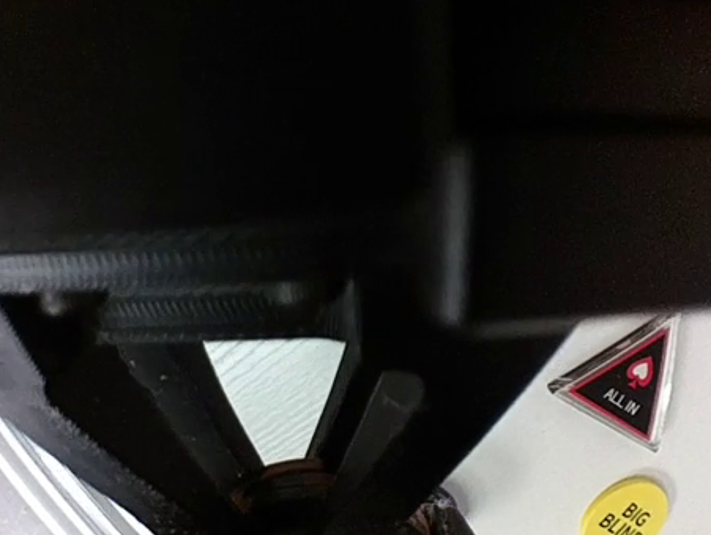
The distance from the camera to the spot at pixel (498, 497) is 0.241 m.
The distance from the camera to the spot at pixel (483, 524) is 0.244 m.
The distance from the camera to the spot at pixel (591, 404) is 0.225 m.
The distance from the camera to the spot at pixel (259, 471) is 0.084 m.
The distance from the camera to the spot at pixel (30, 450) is 0.232 m.
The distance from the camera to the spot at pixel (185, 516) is 0.062 m.
